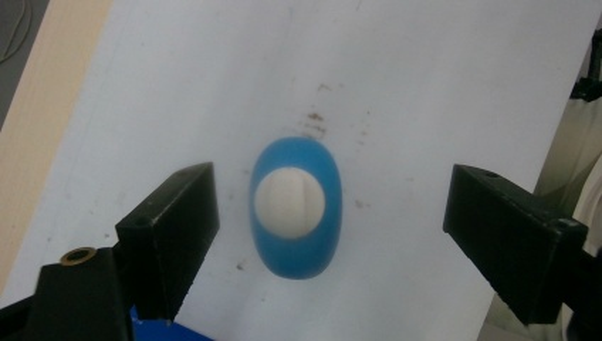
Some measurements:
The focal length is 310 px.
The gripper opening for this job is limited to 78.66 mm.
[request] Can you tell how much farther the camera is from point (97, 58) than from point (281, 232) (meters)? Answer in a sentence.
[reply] Depth difference is 0.206 m.
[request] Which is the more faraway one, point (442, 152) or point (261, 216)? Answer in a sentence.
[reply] Point (442, 152) is the more distant one.
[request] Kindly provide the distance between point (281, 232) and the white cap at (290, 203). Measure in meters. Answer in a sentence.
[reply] I'd say 0.015 m.
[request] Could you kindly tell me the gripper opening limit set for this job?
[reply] 78.66 mm
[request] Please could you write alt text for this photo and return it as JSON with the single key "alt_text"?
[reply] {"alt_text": "A blue oval object with a white round top lies on a speckled white surface between two black gripper fingers."}
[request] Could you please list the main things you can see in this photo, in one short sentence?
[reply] I can see a blue oval object with a white round top, two black gripper fingers, a white surface with dark specks, and a pale wood-coloured strip.
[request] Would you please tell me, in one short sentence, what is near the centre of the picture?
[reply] It is a smooth blue oval object with a white round part on top.
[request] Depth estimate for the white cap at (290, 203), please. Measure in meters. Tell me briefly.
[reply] Somewhere near 0.134 m.
